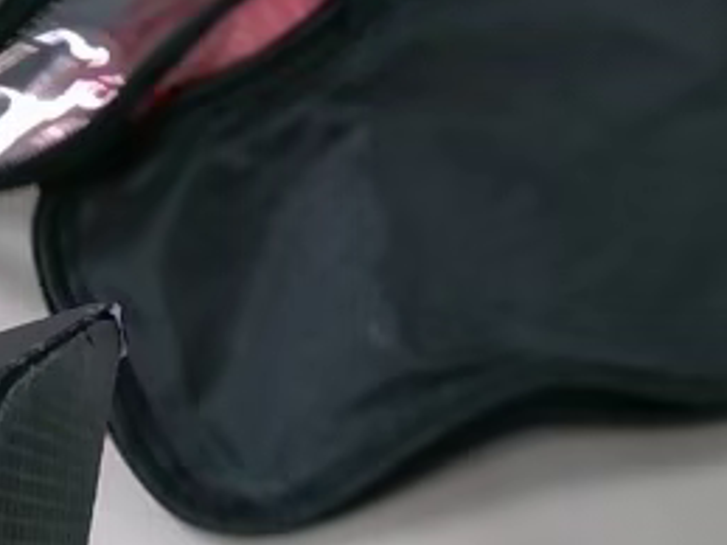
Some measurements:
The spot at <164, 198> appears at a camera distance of 316 mm.
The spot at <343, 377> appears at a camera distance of 274 mm.
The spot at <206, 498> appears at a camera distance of 256 mm.
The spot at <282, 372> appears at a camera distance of 278 mm.
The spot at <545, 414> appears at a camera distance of 276 mm.
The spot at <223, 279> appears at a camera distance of 299 mm.
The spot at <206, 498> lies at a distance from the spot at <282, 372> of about 38 mm.
